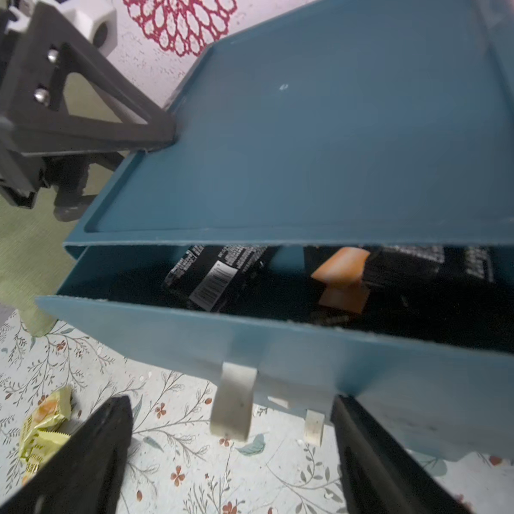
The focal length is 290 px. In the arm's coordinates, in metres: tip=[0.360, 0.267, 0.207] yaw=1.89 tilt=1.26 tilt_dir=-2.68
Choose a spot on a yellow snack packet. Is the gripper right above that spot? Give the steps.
Yellow snack packet: at (52, 413)
Going straight down, the gripper lands at: (244, 425)
Error right in the image ≈ -0.309 m
Error up in the image ≈ 0.080 m
Image right, in the arm's axes = (cos(yaw), sin(yaw)) = (cos(1.89), sin(1.89)) = (-0.314, 0.949)
Image up, in the arm's axes = (-sin(yaw), cos(yaw)) = (-0.949, -0.314)
Move = error right × image right + error up × image up = -0.309 × (-0.314, 0.949) + 0.080 × (-0.949, -0.314) = (0.021, -0.318) m
New position = tip + move = (0.360, 0.267) + (0.021, -0.318) = (0.381, -0.051) m
Length of the move = √(0.021² + (-0.318)²) = 0.319 m
Lined up (within 0.02 m)? 0.319 ≥ 0.02, so no
